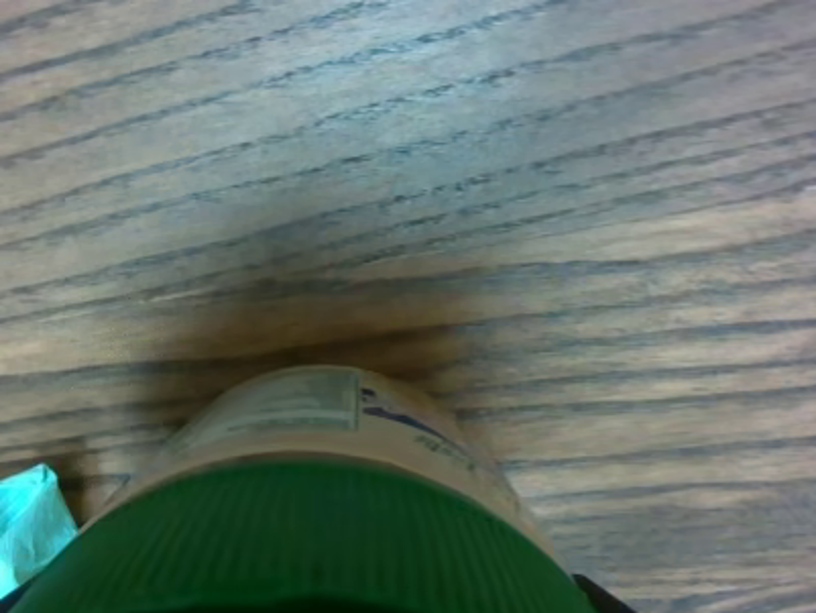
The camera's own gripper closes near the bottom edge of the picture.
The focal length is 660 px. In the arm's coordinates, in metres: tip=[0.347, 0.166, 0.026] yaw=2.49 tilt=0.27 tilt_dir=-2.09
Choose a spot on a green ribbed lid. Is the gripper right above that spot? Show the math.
Green ribbed lid: pixel (296, 593)
Where the gripper would land: (326, 518)
Offset right in the picture ≈ -0.001 m
Offset up in the picture ≈ 0.022 m (as if seen from straight overhead; perspective puts the point's pixel below the landing spot)
Picture right, in the arm's axes = (cos(yaw), sin(yaw)) = (cos(2.49), sin(2.49)) = (-0.795, 0.606)
Picture up, in the arm's axes = (-sin(yaw), cos(yaw)) = (-0.606, -0.795)
Move = offset right × picture right + offset up × picture up = -0.001 × (-0.795, 0.606) + 0.022 × (-0.606, -0.795) = (-0.013, -0.018) m
Target = tip + move = (0.347, 0.166) + (-0.013, -0.018) = (0.334, 0.148) m
Length of the move = √((-0.013)² + (-0.018)²) = 0.022 m
Lined up (within 0.02 m)? 0.022 ≥ 0.02, so no
